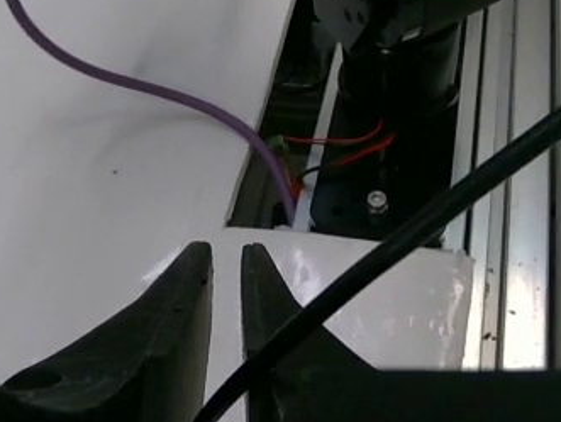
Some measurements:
[INFO] distance camera to the spot at pixel [177, 348] (cm): 10.6
[INFO] range to the spot at pixel [222, 288] (cm): 34.3
[INFO] the spot at pixel [355, 170] depth from viewpoint (cm): 36.7
[INFO] camera proximity the spot at pixel [163, 202] vs the spot at pixel [177, 300]: spot at pixel [177, 300]
[INFO] the spot at pixel [131, 202] observed depth (cm): 38.2
[INFO] the spot at pixel [104, 14] distance to camera (cm): 47.2
[INFO] Distance (the spot at pixel [104, 14], the spot at pixel [163, 202]) (cm): 17.8
